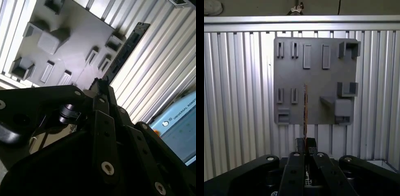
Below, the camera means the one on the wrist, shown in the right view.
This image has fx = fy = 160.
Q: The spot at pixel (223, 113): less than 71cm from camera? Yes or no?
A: Yes.
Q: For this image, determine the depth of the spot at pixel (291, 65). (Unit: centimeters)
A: It's about 39.8cm away.
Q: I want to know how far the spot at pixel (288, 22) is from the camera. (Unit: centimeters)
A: Looks like 39.5cm.
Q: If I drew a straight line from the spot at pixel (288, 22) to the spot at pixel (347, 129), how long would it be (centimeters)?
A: approx 31.5cm
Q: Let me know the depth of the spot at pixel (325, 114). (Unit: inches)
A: Its depth is about 16.7in.
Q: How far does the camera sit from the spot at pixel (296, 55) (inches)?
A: Looks like 15.1in.
